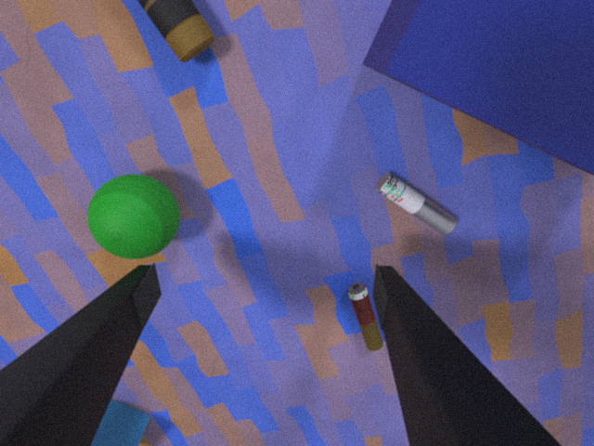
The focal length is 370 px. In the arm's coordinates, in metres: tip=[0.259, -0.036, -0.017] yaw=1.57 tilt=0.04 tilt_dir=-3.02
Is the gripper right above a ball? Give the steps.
Ball: pixel (133, 216)
Going straight down, the gripper lands at: (273, 234)
Error right in the picture ≈ -0.055 m
Error up in the picture ≈ 0.027 m
Picture right, in the arm's axes = (cos(yaw), sin(yaw)) = (cos(1.57), sin(1.57)) = (0.001, 1.000)
Picture up, in the arm's axes = (-sin(yaw), cos(yaw)) = (-1.000, 0.001)
Move = error right × picture right + error up × picture up = -0.055 × (0.001, 1.000) + 0.027 × (-1.000, 0.001) = (-0.027, -0.055) m
Goal = tip + move = (0.259, -0.036) + (-0.027, -0.055) = (0.232, -0.091) m
Length of the move = √((-0.027)² + (-0.055)²) = 0.061 m
Lined up (within 0.02 m)? 0.061 ≥ 0.02, so no
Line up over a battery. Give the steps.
Battery: pixel (365, 316)
Going straight down, the gripper lands at: (273, 234)
Error right in the picture ≈ 0.052 m
Error up in the picture ≈ -0.047 m
Picture right, in the arm's axes = (cos(yaw), sin(yaw)) = (cos(1.57), sin(1.57)) = (0.001, 1.000)
Picture up, in the arm's axes = (-sin(yaw), cos(yaw)) = (-1.000, 0.001)
Move = error right × picture right + error up × picture up = 0.052 × (0.001, 1.000) + (-0.047) × (-1.000, 0.001) = (0.047, 0.052) m
Goal = tip + move = (0.259, -0.036) + (0.047, 0.052) = (0.306, 0.016) m
Length of the move = √(0.047² + 0.052²) = 0.070 m
Lined up before the move (within 0.02 m)? 0.070 ≥ 0.02, so no
